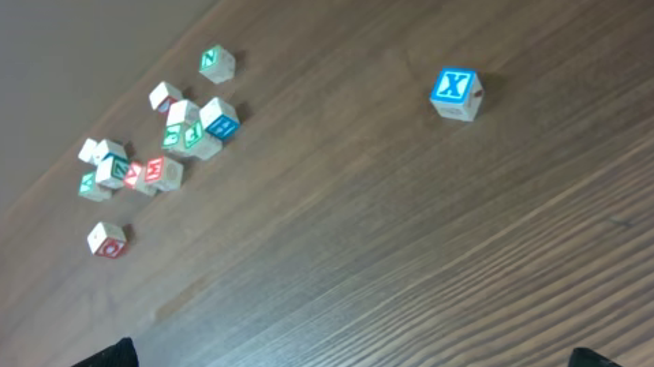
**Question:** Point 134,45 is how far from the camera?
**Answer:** The camera is separated from point 134,45 by 25.9 inches.

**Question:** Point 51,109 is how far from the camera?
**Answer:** The camera is separated from point 51,109 by 27.0 inches.

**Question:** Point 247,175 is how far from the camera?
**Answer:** The camera is separated from point 247,175 by 19.1 inches.

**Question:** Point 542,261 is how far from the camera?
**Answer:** The camera is separated from point 542,261 by 11.6 inches.

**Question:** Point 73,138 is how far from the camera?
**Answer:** The camera is separated from point 73,138 by 28.8 inches.

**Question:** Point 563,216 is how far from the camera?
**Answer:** The camera is separated from point 563,216 by 11.7 inches.

